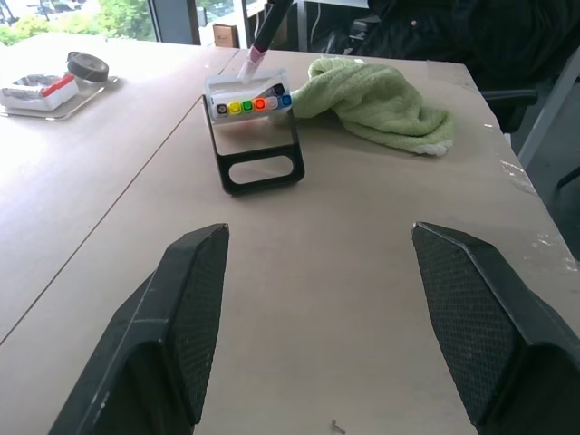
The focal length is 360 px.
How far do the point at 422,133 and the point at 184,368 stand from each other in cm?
37.1

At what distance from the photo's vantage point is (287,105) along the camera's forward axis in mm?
299

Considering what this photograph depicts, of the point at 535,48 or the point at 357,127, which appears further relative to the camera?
the point at 535,48

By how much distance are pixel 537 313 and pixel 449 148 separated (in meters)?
0.365

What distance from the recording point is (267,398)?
192 millimetres

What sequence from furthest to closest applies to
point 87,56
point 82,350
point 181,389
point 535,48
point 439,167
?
point 535,48
point 87,56
point 439,167
point 82,350
point 181,389

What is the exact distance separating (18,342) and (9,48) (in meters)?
0.588

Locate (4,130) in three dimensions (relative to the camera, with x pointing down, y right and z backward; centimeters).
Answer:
(-10.1, -32.2, -39.5)

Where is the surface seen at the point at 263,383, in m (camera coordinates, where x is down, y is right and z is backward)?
(0.090, -0.016, -0.197)

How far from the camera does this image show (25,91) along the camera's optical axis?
15.67 inches

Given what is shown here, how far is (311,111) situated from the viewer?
14.83 inches

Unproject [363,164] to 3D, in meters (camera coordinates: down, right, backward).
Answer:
(-0.056, 0.071, -0.361)

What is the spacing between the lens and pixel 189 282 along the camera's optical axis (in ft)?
0.224

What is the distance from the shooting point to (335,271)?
25.6cm

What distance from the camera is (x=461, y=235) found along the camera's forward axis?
0.279 feet

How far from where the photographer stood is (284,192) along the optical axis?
325 millimetres

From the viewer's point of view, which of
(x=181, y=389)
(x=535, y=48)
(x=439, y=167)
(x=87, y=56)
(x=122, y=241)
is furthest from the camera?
(x=535, y=48)

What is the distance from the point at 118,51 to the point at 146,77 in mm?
132

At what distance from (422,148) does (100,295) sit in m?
0.319

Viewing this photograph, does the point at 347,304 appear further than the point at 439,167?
No

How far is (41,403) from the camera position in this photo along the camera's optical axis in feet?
0.618

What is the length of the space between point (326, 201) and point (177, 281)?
25.6cm

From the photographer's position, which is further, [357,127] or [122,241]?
[357,127]
